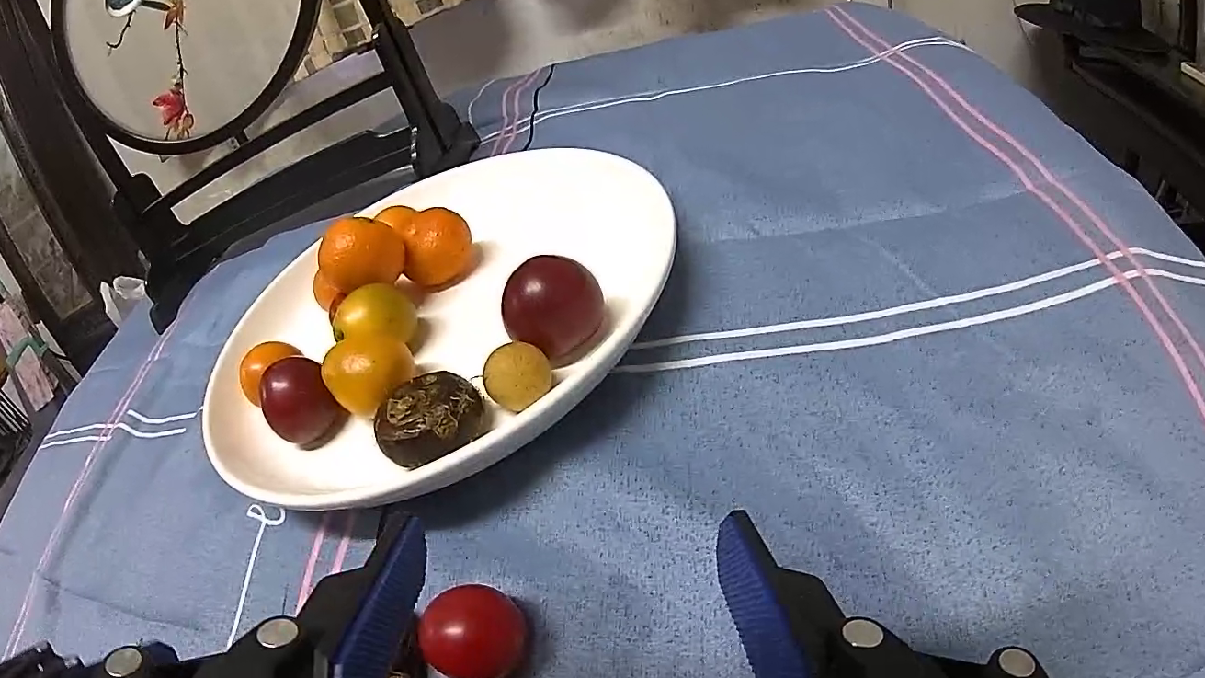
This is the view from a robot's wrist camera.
how wide the dark red fruit at pixel (x=551, y=296) is? In m, please.
0.039
From the camera, how far is the white plate at pixel (x=587, y=205)? In m, please.
0.295
What is the depth value of the green-yellow fruit at pixel (x=516, y=371)? In m, please.
0.202
